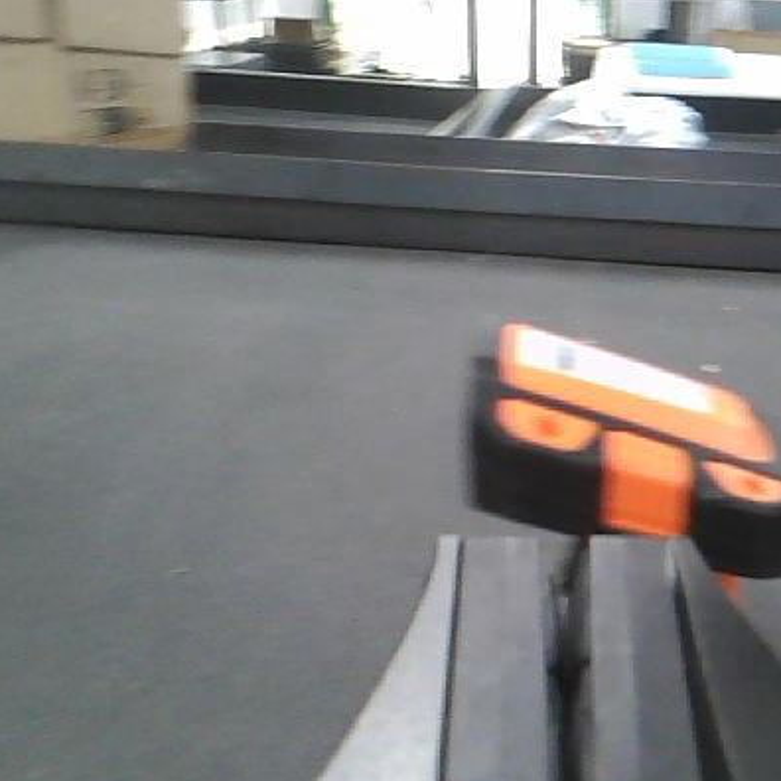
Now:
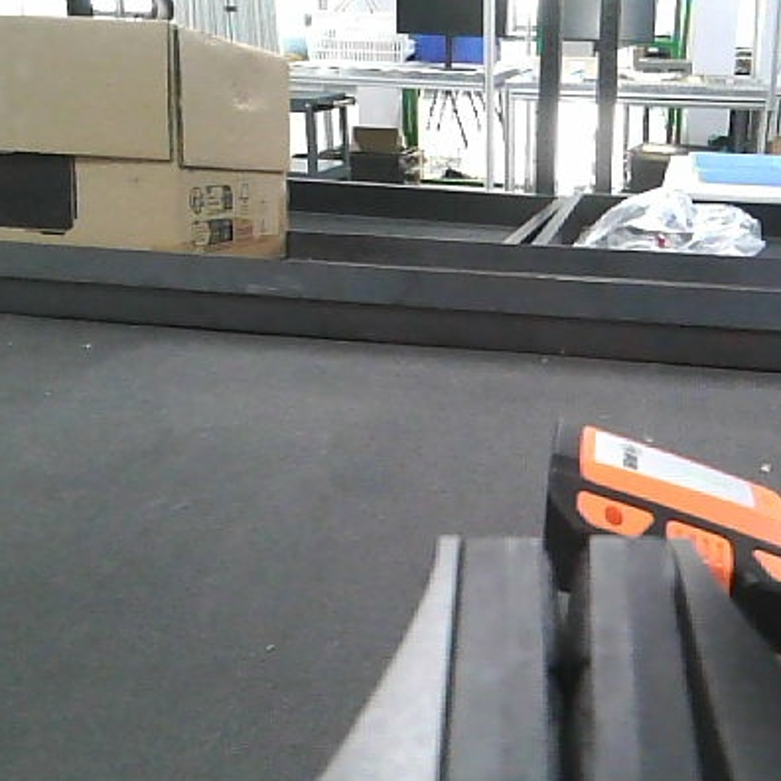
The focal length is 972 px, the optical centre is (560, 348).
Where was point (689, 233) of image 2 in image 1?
[625, 126]
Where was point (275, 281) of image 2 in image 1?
[175, 174]
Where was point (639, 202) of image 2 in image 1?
[571, 94]
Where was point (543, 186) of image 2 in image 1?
[470, 78]
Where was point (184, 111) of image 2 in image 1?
out of view
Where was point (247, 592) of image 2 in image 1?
[152, 513]
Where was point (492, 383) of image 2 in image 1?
[420, 283]
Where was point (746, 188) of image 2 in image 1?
[682, 80]
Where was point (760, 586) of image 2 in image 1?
[719, 503]
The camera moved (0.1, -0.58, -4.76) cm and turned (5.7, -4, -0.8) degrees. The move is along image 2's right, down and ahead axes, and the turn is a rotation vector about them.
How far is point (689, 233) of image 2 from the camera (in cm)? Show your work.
Match in image 1: (625, 126)
Lens distortion: small
Corrected for the turn = (625, 126) rotated by (-5.7, 4, 0.8) degrees = (694, 226)
Shift in y = 226 - 233 = -7 px, too small to triangulate
Estimated depth ~ 162.2 cm
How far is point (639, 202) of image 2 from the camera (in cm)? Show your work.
Match in image 1: (571, 94)
Lens distortion: small
Corrected for the turn = (571, 94) rotated by (-5.7, 4, 0.8) degrees = (641, 195)
Shift in y = 195 - 202 = -7 px, too small to triangulate
Estimated depth ~ 171.9 cm
